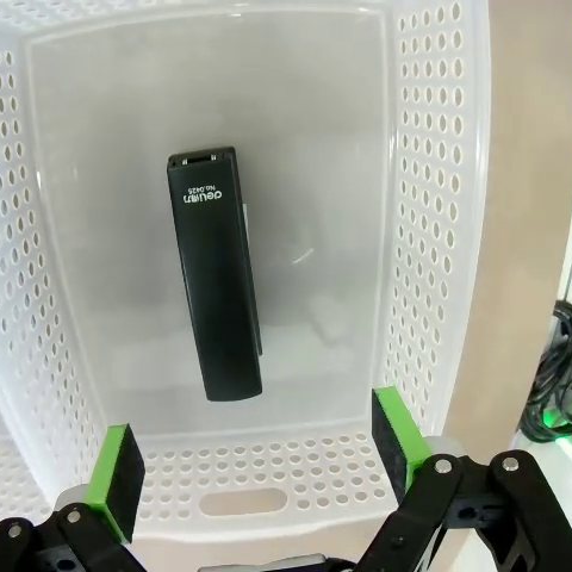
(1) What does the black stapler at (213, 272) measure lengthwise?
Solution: 4.6 in
